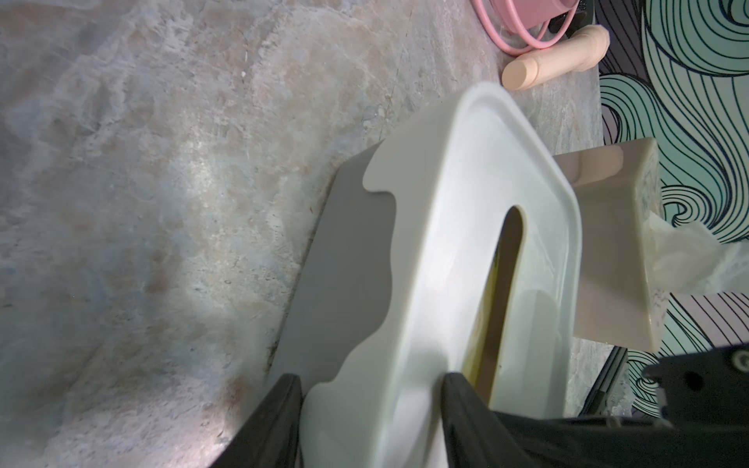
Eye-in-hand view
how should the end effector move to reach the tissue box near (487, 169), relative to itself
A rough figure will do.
Right by 5 cm, up by 6 cm, forward by 4 cm
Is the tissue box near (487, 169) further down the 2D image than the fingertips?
No
